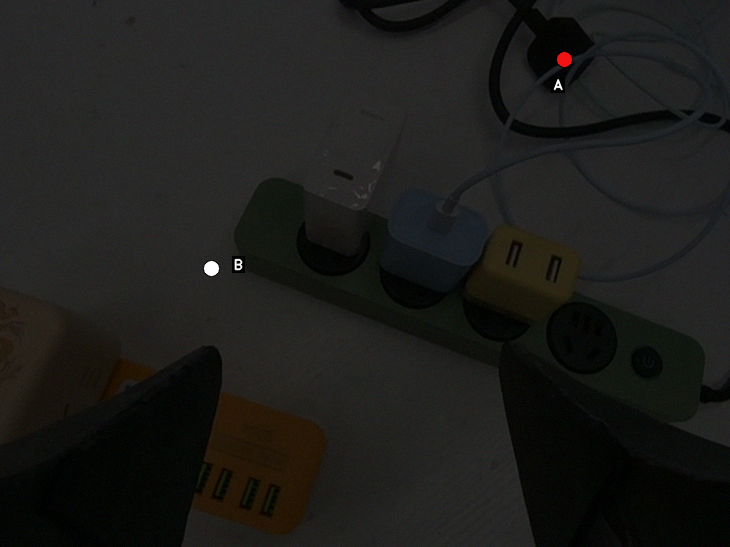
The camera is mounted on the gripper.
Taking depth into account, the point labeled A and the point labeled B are 25 cm apart.
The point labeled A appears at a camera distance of 32 cm.
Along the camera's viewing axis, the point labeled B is 29 cm out.
